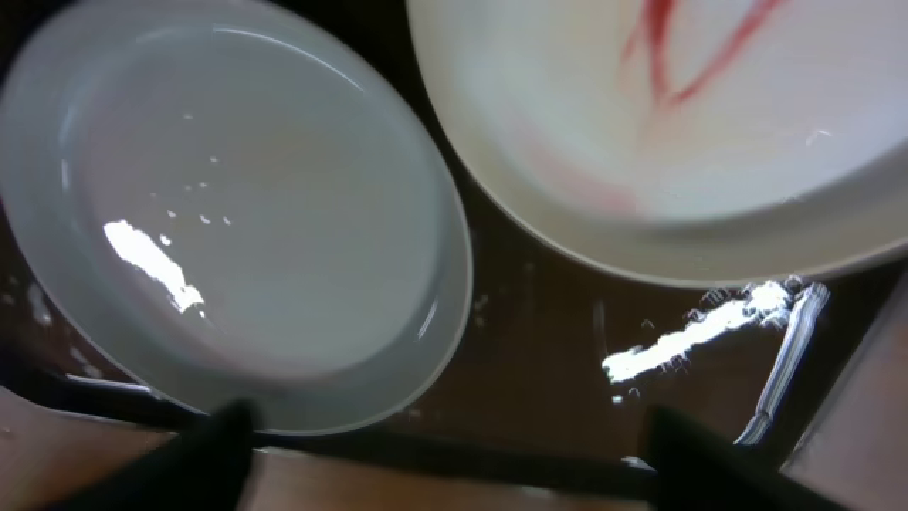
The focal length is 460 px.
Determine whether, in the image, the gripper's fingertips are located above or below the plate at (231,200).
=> below
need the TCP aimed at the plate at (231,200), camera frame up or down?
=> up
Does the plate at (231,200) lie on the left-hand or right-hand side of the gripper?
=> left
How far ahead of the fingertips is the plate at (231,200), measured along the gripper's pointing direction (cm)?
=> ~11.2 centimetres
